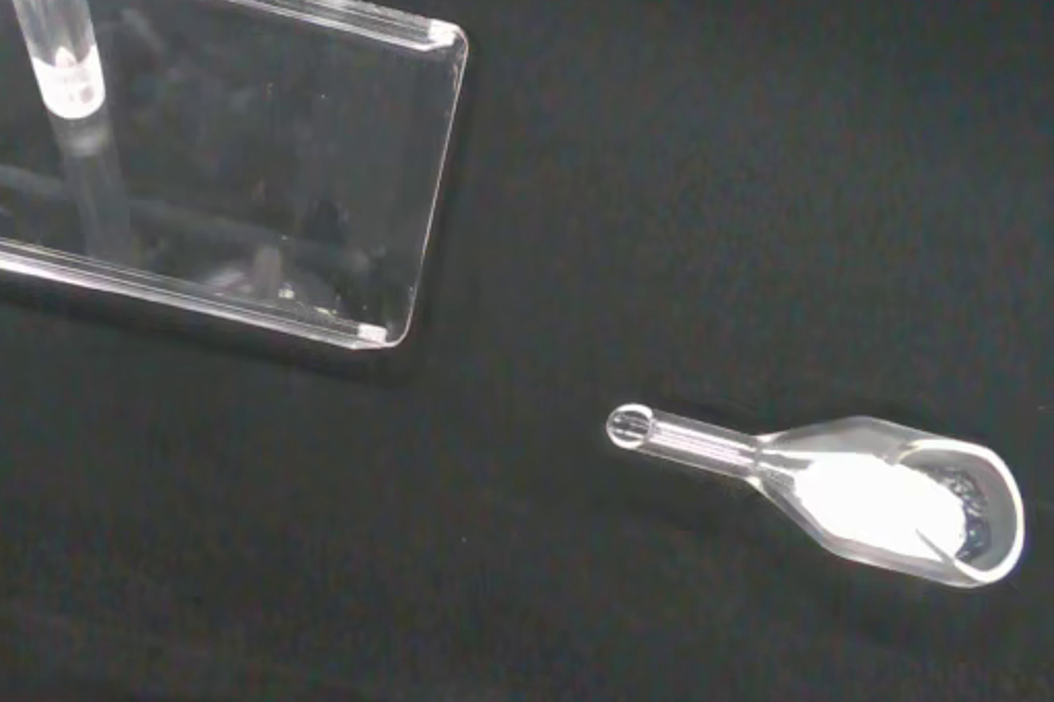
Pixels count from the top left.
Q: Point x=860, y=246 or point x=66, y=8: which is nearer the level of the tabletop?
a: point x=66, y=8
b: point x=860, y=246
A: b
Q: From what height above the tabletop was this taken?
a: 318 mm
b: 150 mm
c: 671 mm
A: a
